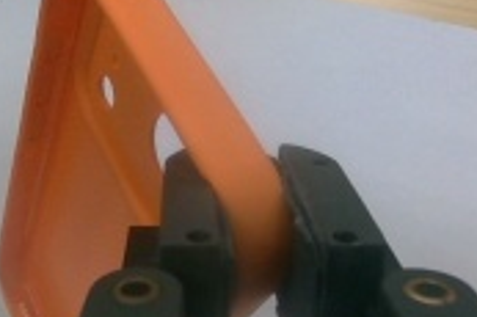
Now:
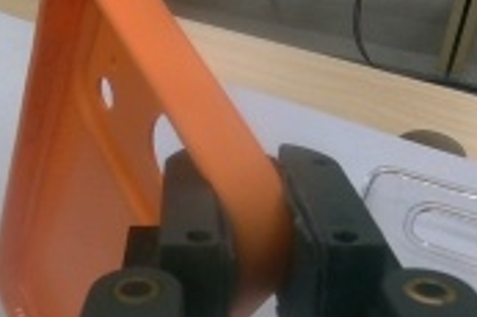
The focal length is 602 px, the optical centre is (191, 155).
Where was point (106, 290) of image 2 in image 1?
on the gripper
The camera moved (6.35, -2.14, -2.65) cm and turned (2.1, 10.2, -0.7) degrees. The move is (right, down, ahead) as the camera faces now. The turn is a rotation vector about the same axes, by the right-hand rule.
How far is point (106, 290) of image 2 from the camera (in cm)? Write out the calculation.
In image 1: it moves with the camera, so can't triangulate
Estimated depth ≈ 6.4 cm
